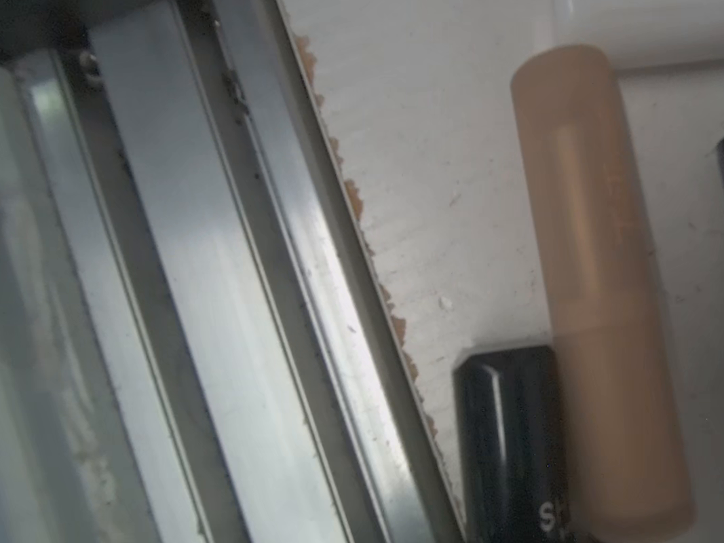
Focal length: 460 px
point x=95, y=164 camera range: 127mm
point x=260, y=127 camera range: 114mm
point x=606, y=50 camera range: 86mm
